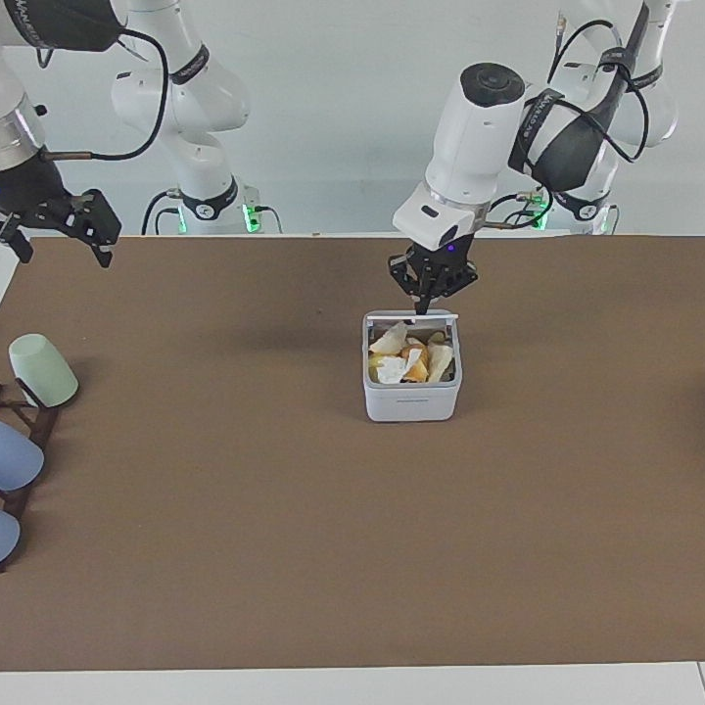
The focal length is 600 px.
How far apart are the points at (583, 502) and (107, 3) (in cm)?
85.2
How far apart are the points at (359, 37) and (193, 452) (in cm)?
115.2
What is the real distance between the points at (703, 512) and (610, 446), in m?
0.16
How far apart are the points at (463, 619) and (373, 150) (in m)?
1.40
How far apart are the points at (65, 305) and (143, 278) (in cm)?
14.6
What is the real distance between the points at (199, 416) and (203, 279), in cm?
30.9
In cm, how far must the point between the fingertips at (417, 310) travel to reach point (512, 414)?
25.9
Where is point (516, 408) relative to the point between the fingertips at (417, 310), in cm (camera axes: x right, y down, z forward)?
17.1, 15.7, 12.1
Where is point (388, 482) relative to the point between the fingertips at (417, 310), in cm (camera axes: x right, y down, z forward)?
-4.4, 26.3, 3.6
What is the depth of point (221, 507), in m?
0.90
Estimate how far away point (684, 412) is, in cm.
100.8
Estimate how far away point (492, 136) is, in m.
0.63
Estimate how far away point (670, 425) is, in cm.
99.0
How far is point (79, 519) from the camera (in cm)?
88.5
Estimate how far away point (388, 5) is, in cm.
147.4
